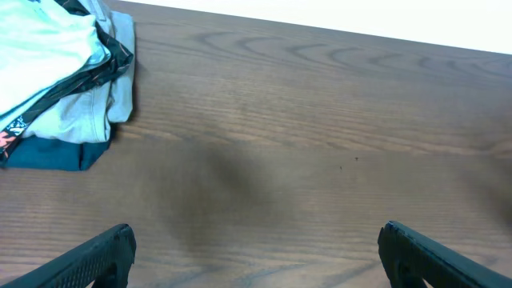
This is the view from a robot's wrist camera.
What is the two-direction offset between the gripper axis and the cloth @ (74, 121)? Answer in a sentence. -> Shift 22.9 centimeters left and 4.3 centimeters down.
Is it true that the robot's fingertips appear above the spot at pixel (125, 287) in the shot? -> Yes.
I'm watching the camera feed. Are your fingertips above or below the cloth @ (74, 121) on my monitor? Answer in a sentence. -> In the camera image, the fingertips are below the cloth @ (74, 121).
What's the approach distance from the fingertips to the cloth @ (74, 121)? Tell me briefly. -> 22.9 centimeters.
